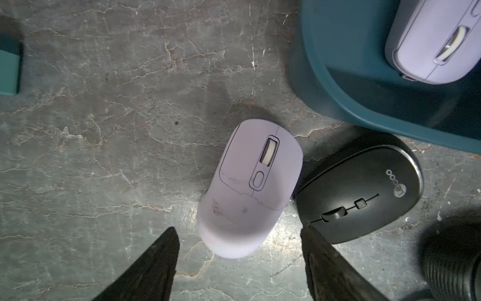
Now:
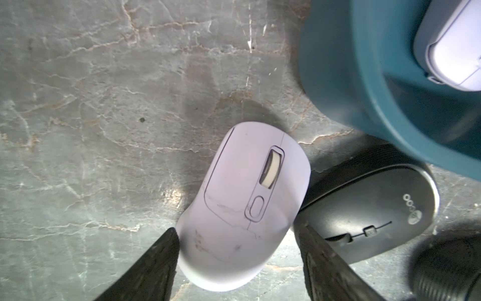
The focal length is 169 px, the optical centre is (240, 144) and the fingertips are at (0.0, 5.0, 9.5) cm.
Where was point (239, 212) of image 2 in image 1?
[245, 183]
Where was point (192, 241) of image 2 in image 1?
[211, 209]
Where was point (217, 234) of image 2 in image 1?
[229, 199]
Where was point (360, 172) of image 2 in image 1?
[348, 155]
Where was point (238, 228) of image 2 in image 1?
[244, 195]
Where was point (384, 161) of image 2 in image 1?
[368, 144]
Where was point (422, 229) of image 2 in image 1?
[411, 204]
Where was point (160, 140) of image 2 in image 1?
[189, 137]
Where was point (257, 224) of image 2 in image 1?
[259, 192]
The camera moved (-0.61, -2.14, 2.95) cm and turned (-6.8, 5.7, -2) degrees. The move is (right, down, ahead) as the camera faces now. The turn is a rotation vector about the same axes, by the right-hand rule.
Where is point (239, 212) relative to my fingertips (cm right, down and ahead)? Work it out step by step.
Same point in image 1: (245, 183)
Lens distortion: small
Corrected for the turn = (245, 183) rotated by (6.8, -5.7, 2) degrees = (227, 162)
Disparity in y = 162 − 212 = -50 px
Pixels from centre = 162 − 144 = 18 px
Depth = (focal length × move down − pixels from centre × move ahead) / disparity = (169 × (-2.14) − 18 × 2.95) / (-50) = (-361.66 − 53.1) / (-50) = -414.76 / (-50) = 8.3 cm
Right of the camera ≈ 0.0 cm
Down from the camera ≈ 3.1 cm
From the fingertips = (right, down, depth) − fingertips = (0.0, 3.1, 8.3) − (0.0, 5.0, 9.5) = (0.0, -1.9, -1.2) cm
Between the fingers? no
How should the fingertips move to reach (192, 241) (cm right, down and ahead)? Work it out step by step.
Same point in image 1: (211, 209)
Lens distortion: small
Corrected for the turn = (211, 209) rotated by (6.8, -5.7, 2) degrees = (193, 187)
Disparity in y = 187 − 241 = -54 px
Pixels from centre = 187 − 144 = 43 px
Depth = (focal length × move down − pixels from centre × move ahead) / disparity = (169 × (-2.14) − 43 × 2.95) / (-54) = (-361.66 − 126.85) / (-54) = -488.51 / (-54) = 9.0 cm
Right of the camera ≈ -2.6 cm
Down from the camera ≈ 4.9 cm
From the fingertips = (right, down, depth) − fingertips = (-2.6, 4.9, 9.0) − (0.0, 5.0, 9.5) = (-2.6, -0.1, -0.5) cm
Between the fingers? maybe
